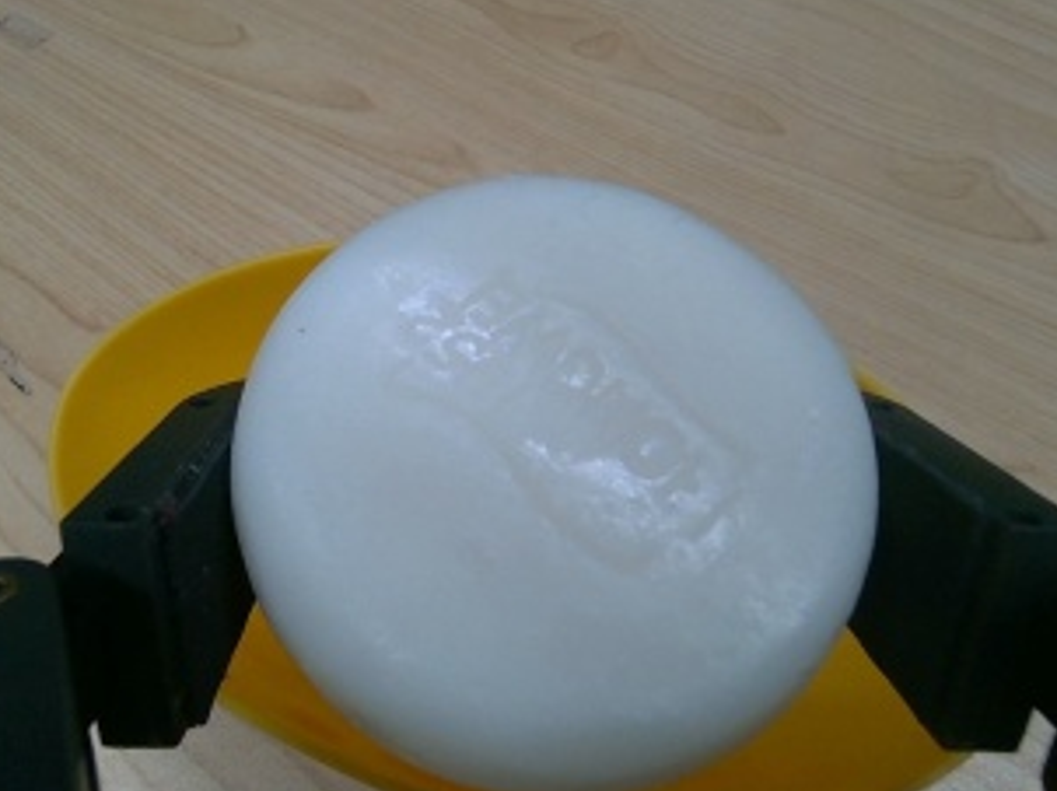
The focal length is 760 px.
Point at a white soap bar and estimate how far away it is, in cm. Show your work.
Pixel: (554, 463)
Edge pixels: (335, 702), (768, 269)
Size in the image = sqrt((768 - 335)^2 + (702 - 269)^2) = 612 px
Physical size: about 6.0 cm
Distance from the camera = focal length * physical size / size in the image = 760 * 6.0 / 612 = 7.5 cm
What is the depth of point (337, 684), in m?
0.07
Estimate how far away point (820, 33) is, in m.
0.22
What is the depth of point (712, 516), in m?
0.07
